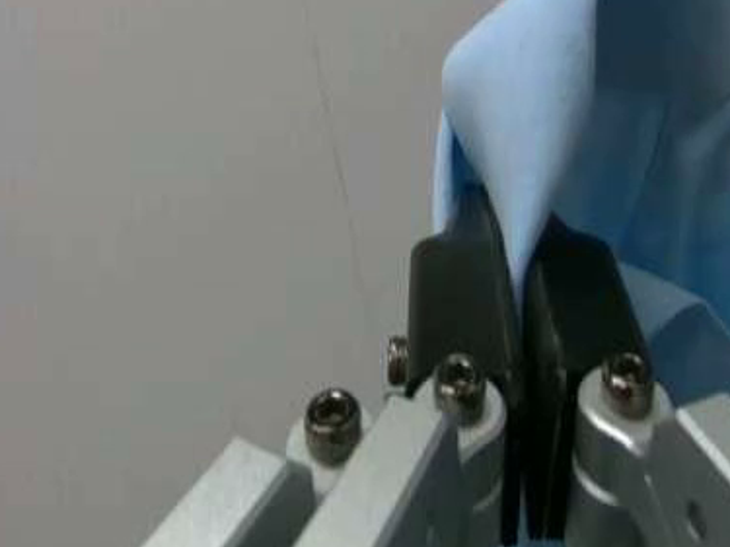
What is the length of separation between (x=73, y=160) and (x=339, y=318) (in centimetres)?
27.5

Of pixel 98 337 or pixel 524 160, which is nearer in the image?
pixel 524 160

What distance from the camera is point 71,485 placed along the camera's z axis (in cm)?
61.7

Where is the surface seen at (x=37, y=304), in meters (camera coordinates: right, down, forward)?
(-0.294, 0.020, 0.610)

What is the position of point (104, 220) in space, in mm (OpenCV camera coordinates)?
(-242, -38, 622)

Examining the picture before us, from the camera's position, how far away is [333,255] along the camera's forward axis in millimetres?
667

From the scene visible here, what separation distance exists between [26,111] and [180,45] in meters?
0.14

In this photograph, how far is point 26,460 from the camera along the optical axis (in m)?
0.61

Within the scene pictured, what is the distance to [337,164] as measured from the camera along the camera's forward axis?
2.188ft

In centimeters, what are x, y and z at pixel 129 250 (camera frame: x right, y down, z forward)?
(-22.1, -1.8, 62.7)

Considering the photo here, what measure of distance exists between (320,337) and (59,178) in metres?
0.27

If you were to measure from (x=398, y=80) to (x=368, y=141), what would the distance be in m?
0.06

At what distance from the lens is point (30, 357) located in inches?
23.96

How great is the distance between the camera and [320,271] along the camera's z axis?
0.66 metres

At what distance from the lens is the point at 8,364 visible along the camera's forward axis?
60.5cm

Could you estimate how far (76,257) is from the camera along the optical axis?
0.62m

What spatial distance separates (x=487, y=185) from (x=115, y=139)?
1.827 feet

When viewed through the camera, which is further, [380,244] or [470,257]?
[380,244]

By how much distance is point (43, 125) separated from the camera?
2.007ft

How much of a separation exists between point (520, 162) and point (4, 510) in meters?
0.62
